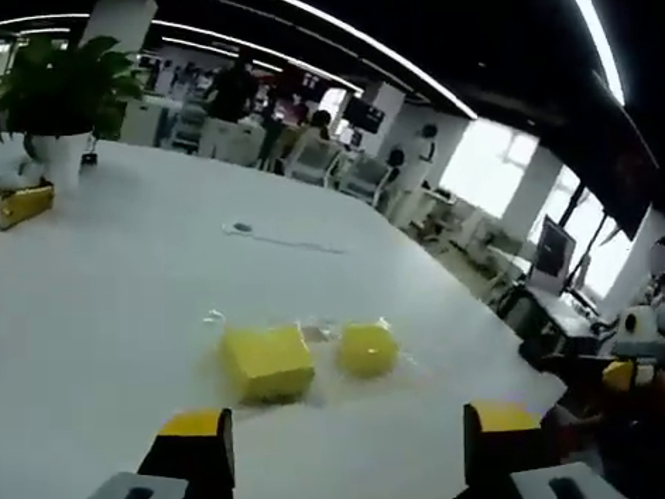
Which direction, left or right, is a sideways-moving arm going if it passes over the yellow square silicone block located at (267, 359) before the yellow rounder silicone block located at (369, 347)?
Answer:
right
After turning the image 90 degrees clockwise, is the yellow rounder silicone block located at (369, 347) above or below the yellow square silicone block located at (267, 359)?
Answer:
below
